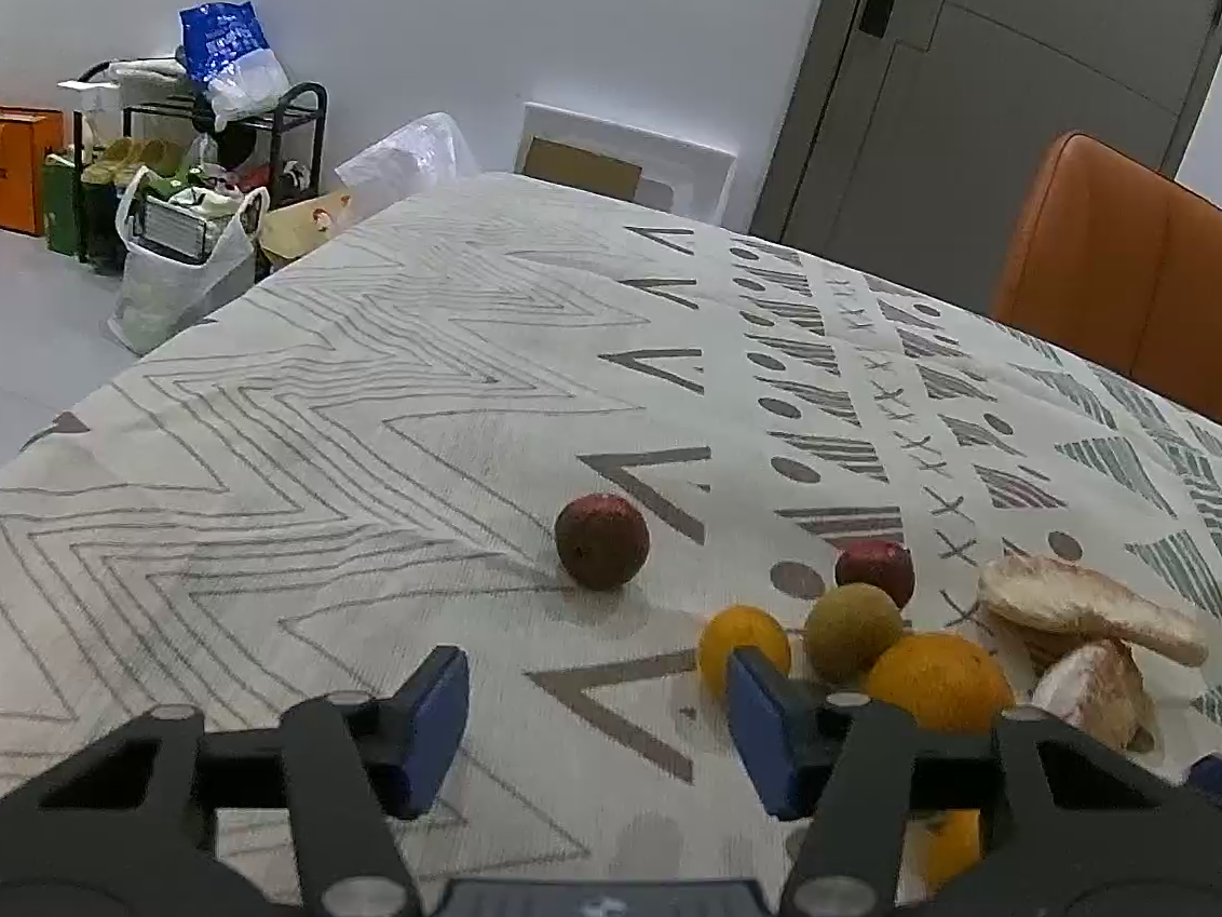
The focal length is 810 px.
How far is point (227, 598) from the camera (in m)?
0.184
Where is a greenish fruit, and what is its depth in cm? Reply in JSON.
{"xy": [853, 630], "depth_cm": 20.4}
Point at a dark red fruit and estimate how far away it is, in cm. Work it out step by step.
Location: (601, 540)
Opposite edges: (601, 494), (601, 592)
Apparent span = 592 − 494 = 98 px
Real span ≈ 2.7 cm
Distance = focal length × real span / apparent span = 810 × 2.7 / 98 = 22.3 cm
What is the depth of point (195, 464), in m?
0.216
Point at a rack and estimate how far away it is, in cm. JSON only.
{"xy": [301, 118], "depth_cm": 158.3}
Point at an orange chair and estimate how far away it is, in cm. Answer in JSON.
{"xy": [1150, 292], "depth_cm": 71.1}
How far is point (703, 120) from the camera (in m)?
1.564
